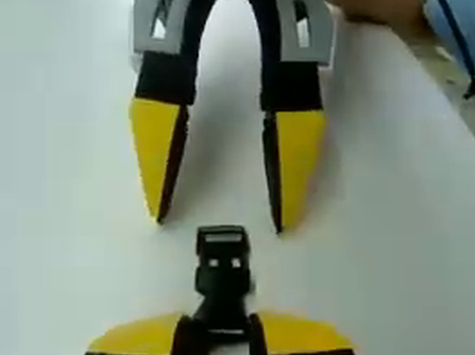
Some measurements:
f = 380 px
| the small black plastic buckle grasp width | 2.1 cm |
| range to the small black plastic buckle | 14.6 cm |
